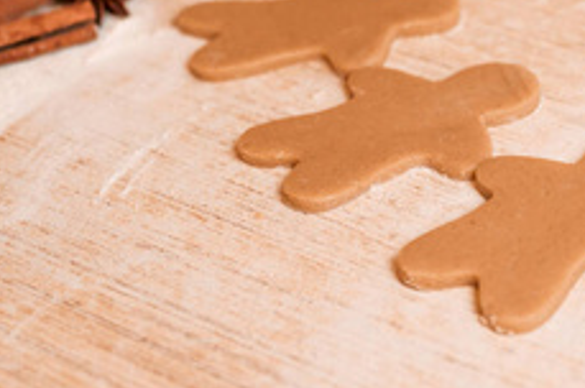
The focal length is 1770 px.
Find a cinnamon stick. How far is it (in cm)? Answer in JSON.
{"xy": [11, 1], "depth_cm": 59.9}
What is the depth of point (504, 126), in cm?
55.2
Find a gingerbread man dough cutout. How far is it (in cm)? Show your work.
Location: (392, 131)
Endpoints: (243, 159), (535, 90)
Size in pixels = √((535 - 243)² + (159 - 90)²) = 300 px
Physical size ≈ 9.2 cm
Depth = focal length · physical size / size in pixels = 1770 · 9.2 / 300 = 54.3 cm
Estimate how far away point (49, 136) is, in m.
0.55
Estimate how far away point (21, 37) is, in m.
0.58
